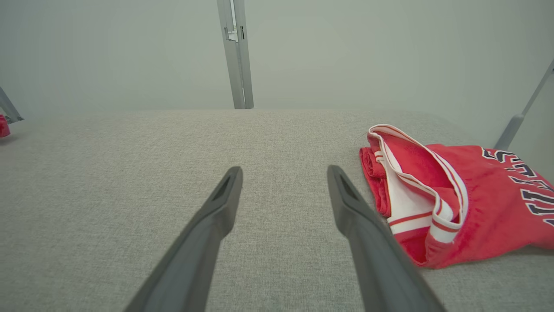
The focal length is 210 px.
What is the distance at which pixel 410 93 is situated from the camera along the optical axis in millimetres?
707

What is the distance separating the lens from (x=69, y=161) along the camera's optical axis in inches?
12.03

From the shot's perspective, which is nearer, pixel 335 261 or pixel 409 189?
pixel 335 261

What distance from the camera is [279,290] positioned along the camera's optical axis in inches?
6.52

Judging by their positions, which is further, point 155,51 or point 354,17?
point 155,51

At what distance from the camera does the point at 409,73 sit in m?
0.676

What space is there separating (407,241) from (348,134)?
0.194 metres

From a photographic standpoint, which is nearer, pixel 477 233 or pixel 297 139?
pixel 477 233

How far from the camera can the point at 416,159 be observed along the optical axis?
0.243 m

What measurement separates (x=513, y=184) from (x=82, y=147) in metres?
0.576

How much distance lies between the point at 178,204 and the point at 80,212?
10.8cm

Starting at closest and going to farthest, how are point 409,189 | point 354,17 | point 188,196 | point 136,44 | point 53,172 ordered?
point 409,189 → point 188,196 → point 53,172 → point 354,17 → point 136,44

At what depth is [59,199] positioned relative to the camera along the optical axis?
243 mm

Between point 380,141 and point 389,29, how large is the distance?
1.744 ft

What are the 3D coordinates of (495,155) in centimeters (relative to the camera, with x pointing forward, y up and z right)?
(27.0, -0.2, 28.7)

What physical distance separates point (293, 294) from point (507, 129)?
101.0 centimetres

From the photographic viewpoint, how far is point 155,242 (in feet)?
0.648

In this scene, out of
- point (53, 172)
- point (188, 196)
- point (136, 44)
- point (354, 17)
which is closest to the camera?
point (188, 196)

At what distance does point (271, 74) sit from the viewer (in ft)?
2.360

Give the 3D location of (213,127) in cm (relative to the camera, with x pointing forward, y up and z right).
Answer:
(37.9, 4.7, -11.3)

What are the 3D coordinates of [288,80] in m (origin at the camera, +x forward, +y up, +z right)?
(0.725, 0.249, 0.041)

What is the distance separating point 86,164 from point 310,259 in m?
0.330

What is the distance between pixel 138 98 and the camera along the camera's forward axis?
2.582 ft
